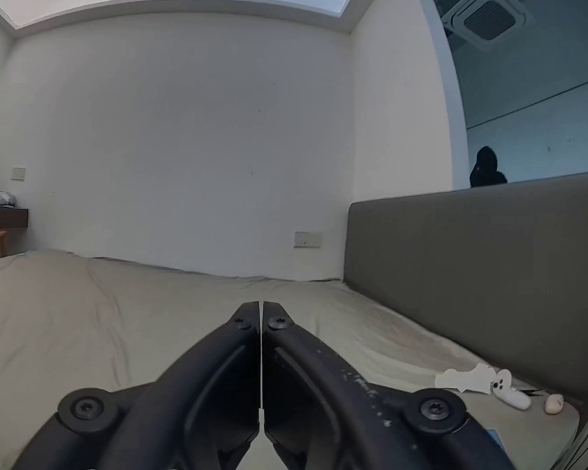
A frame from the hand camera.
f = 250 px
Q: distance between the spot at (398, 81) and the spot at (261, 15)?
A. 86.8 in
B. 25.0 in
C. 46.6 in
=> C.
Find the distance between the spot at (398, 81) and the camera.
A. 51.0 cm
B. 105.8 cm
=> B.
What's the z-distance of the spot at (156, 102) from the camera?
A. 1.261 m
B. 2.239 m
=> A.
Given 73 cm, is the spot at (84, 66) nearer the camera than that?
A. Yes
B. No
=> B.
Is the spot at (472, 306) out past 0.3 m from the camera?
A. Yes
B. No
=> A.
